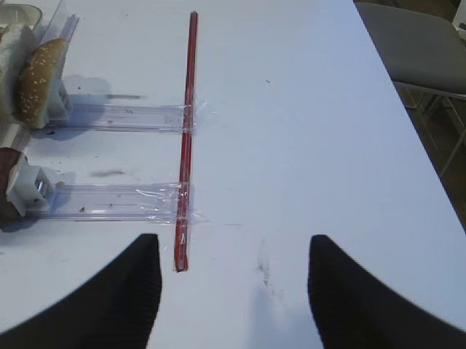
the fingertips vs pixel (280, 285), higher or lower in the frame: higher
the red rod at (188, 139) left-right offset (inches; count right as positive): -2
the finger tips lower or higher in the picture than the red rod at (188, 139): lower
